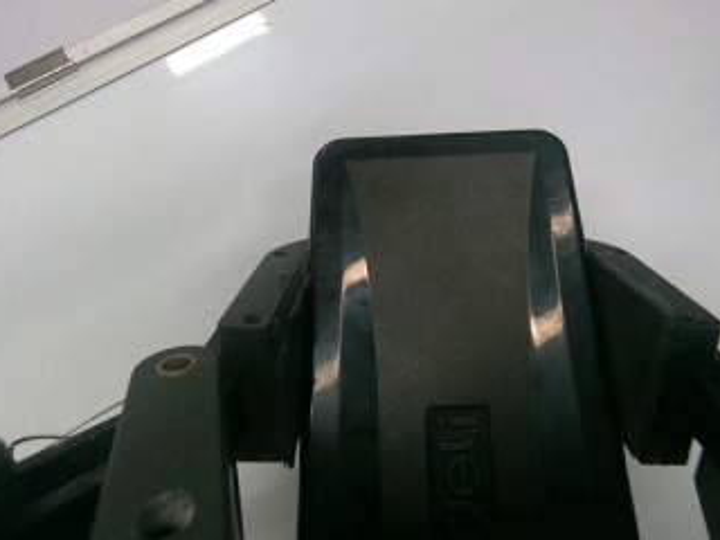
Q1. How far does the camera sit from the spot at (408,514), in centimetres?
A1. 6.7

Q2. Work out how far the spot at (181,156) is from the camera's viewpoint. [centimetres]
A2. 13.8

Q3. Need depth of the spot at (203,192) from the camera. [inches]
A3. 5.3

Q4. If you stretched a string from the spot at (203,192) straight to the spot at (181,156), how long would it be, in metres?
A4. 0.014

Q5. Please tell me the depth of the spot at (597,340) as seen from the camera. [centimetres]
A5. 7.7

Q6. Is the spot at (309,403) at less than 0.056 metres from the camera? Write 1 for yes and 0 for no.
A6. 0

